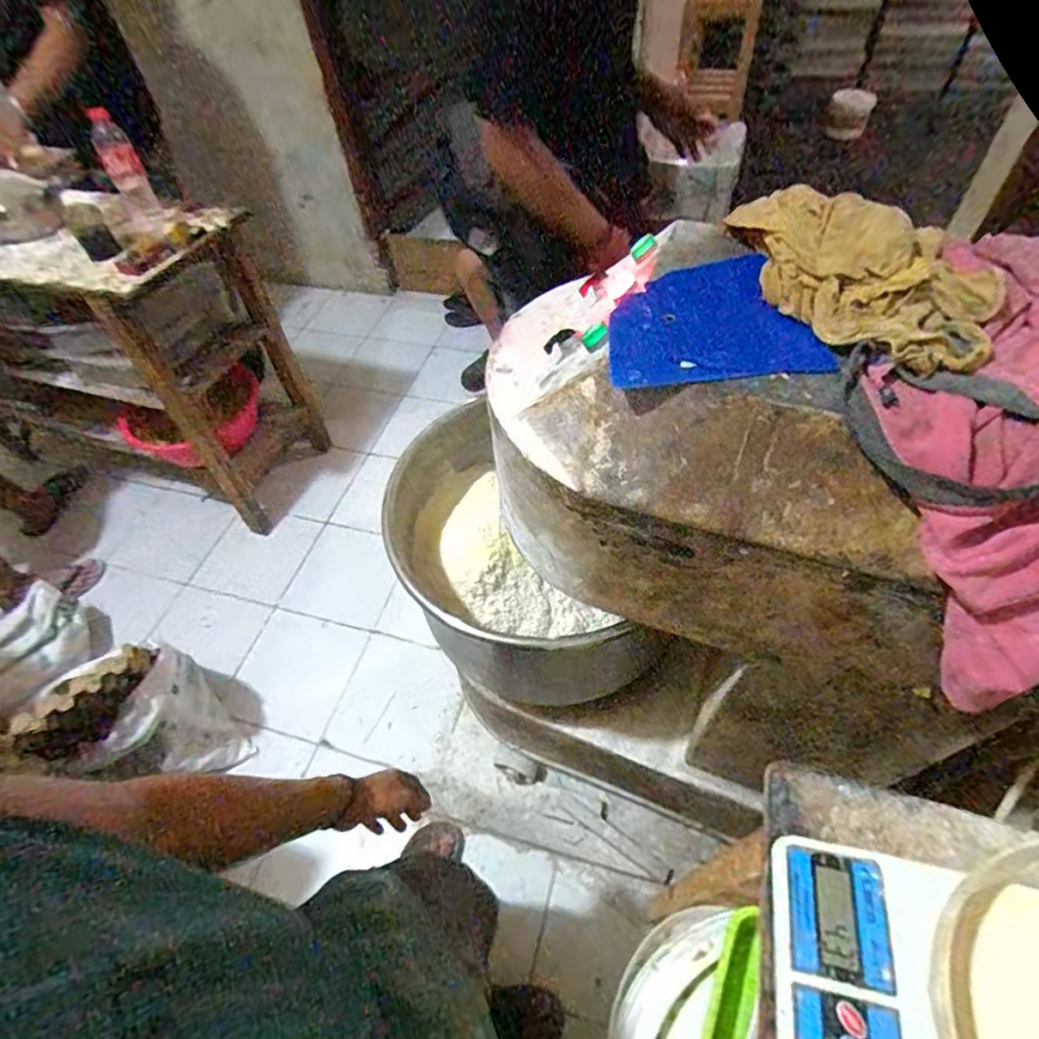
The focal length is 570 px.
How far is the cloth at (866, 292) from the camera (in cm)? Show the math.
Edges: (726, 222), (1000, 313)
Physical size ≈ 25.1 cm
Size in pixels = √((1000 − 726)² + (313 − 222)²) = 289 px
Distance from the camera = focal length × physical size / size in pixels = 570 × 25.1 / 289 = 49.5 cm
